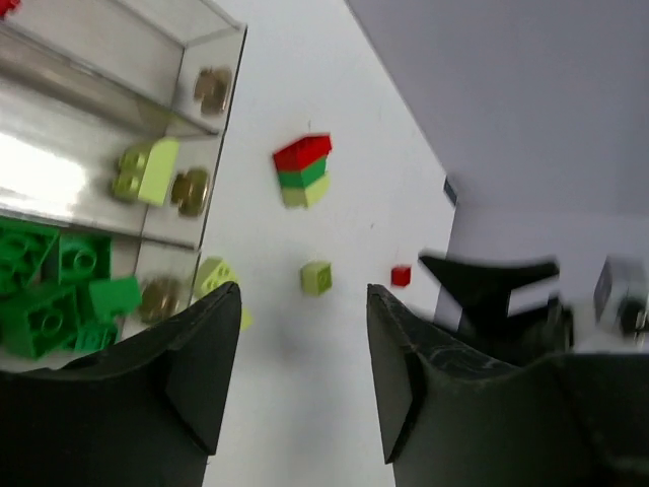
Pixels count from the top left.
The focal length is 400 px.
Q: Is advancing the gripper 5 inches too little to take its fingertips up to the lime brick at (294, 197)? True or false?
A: true
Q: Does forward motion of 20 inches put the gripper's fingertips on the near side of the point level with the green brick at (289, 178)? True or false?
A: false
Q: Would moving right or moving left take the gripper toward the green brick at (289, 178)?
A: left
